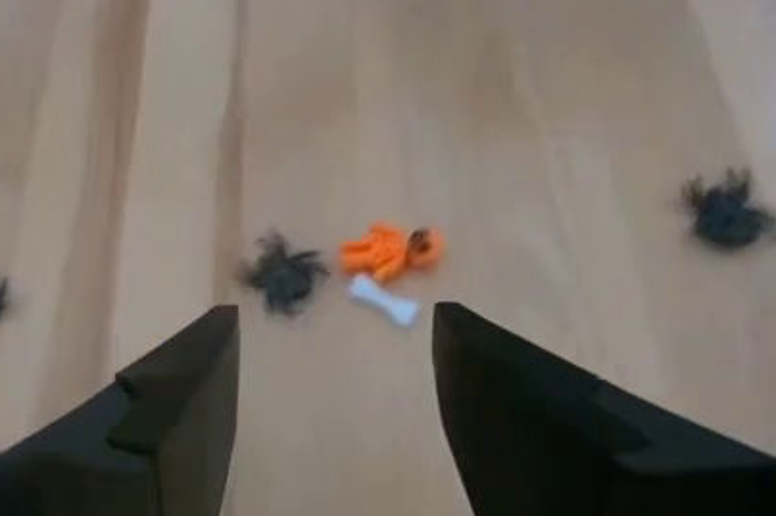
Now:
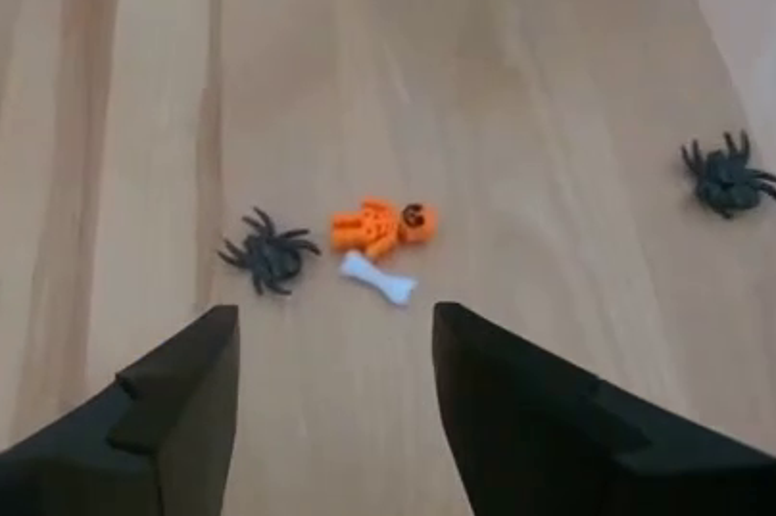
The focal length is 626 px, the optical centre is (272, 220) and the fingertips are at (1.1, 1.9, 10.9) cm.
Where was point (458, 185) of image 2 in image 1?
[463, 212]
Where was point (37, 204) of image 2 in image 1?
[66, 219]
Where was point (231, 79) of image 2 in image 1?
[251, 106]
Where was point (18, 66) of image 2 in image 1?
[52, 88]
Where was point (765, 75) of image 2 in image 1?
[768, 115]
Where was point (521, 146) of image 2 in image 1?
[526, 177]
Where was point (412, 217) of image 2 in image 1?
[419, 243]
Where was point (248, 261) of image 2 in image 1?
[262, 281]
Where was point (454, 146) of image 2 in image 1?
[462, 175]
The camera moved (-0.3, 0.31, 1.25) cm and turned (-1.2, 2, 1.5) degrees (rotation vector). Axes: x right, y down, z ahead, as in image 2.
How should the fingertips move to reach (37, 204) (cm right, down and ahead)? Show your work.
Same point in image 1: (66, 219)
Lens distortion: small
Corrected for the turn = (66, 219) rotated by (1.2, -2, -1.5) degrees = (41, 212)
Shift in y = 212 - 204 = 8 px, too small to triangulate
Depth by eye ≈ 25.0 cm
Right of the camera = (x - centre x) × depth / focal length = (37 - 272) × 25.0 / 626 = -9.4 cm
Down from the camera = (y - centre y) × depth / focal length = (204 - 220) × 25.0 / 626 = -0.6 cm
Offset = (right, down, depth) - fingertips = (-9.4, -0.6, 25.0) - (1.1, 1.9, 10.9) = (-10.5, -2.5, 14.1) cm
Between the fingers? no
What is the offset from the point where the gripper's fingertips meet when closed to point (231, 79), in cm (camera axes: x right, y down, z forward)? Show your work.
Same point in image 1: (251, 106)
Lens distortion: small
Corrected for the turn = (251, 106) rotated by (1.2, -2, -1.5) degrees = (226, 93)
Shift in y = 93 - 79 = 14 px
Pixels from centre = 93 - 220 = -127 px
Depth = (focal length × move down - pixels from centre × move ahead) / shift = (626 × 0.31 - (-127) × 1.25) / 14 = (194.06 - (-158.75)) / 14 = 352.81 / 14 = 25.2 cm
Right of the camera = (x - centre x) × depth / focal length = (231 - 272) × 25.2 / 626 = -1.7 cm
Down from the camera = (y - centre y) × depth / focal length = (79 - 220) × 25.2 / 626 = -5.7 cm
Offset = (right, down, depth) - fingertips = (-1.7, -5.7, 25.2) - (1.1, 1.9, 10.9) = (-2.8, -7.6, 14.3) cm
Between the fingers? no
